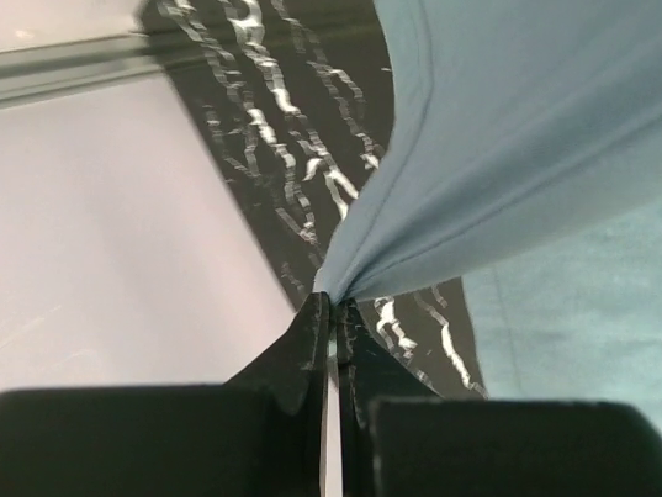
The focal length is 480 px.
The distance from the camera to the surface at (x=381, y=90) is 27.9 centimetres.
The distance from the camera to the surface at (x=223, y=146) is 39.9 centimetres.
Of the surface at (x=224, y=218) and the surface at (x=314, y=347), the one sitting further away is the surface at (x=224, y=218).
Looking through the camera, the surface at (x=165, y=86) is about 43.0 centimetres away.
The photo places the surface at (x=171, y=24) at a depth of 37.6 centimetres.
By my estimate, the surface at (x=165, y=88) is 43.0 centimetres from the camera.
